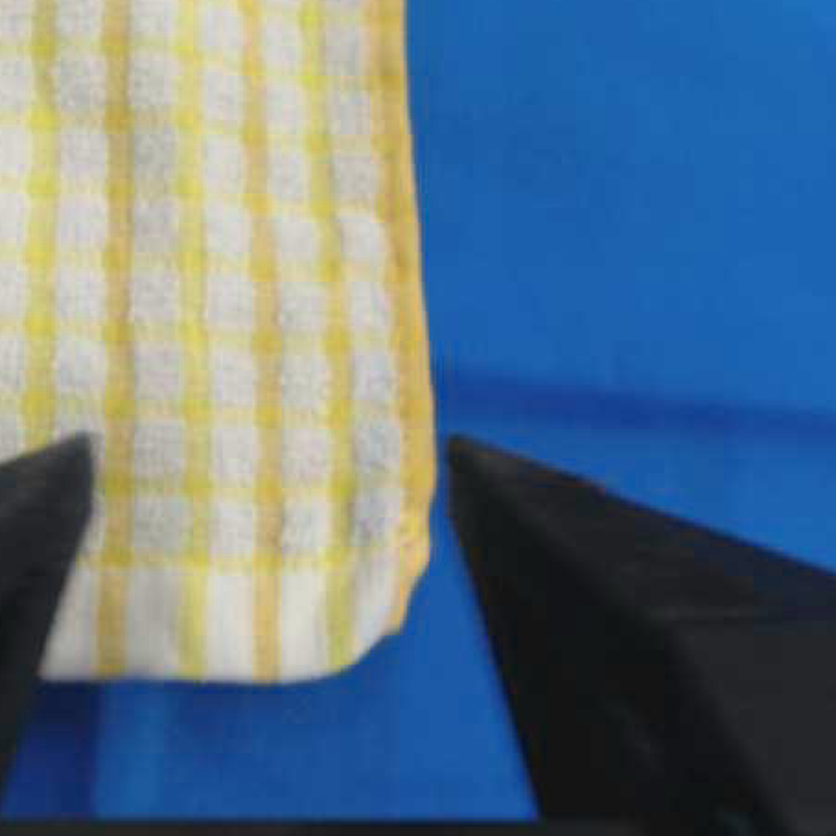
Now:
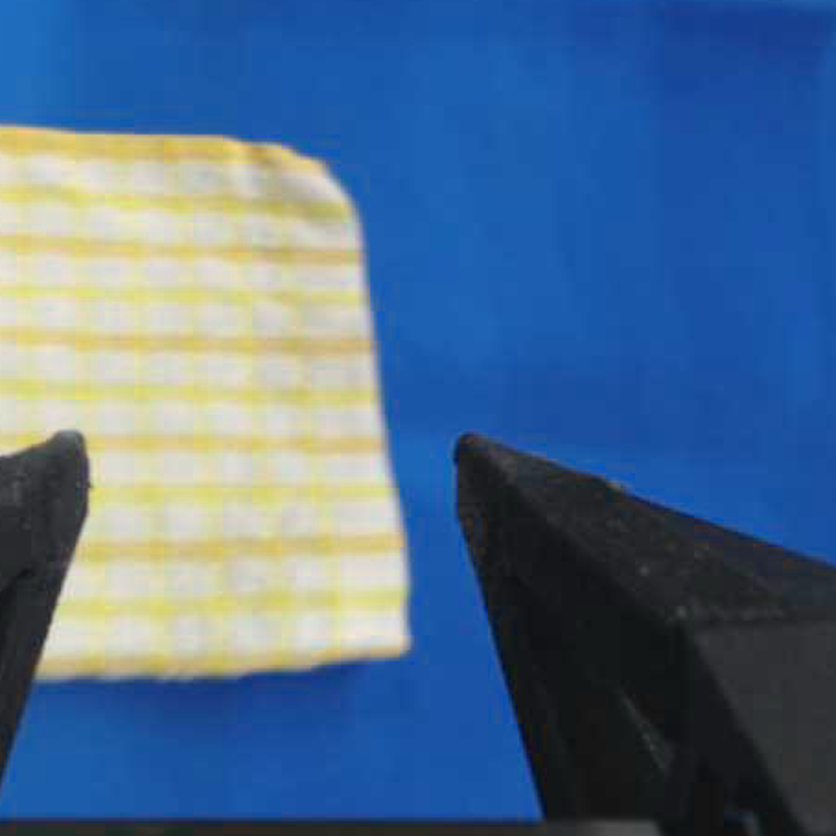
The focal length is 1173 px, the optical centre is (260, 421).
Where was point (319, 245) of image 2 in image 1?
out of view
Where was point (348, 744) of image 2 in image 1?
[571, 88]
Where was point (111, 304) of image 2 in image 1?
out of view
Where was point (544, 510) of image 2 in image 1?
on the gripper
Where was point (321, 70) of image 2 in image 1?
out of view
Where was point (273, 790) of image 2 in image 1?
[492, 115]
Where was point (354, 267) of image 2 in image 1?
out of view
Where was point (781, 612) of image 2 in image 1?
on the gripper
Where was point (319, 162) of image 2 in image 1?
out of view
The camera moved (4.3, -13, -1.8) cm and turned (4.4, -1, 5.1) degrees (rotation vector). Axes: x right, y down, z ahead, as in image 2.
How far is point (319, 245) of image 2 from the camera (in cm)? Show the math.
In image 1: out of view, so can't triangulate
Depth ≈ 29.2 cm
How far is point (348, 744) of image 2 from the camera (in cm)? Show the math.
In image 1: (571, 88)
Lens distortion: small
Without the rotation = (571, 88) rotated by (-4.4, 1, -5.1) degrees = (560, 155)
Shift in y = 155 − 744 = -589 px
Pixels from centre = 155 − 421 = -266 px
Depth = (focal length × move down − pixels from centre × move ahead) / shift = (1173 × (-13) − (-266) × (-1.8)) / (-589) = (-15249 − 478.8) / (-589) = -15727.8 / (-589) = 26.7 cm
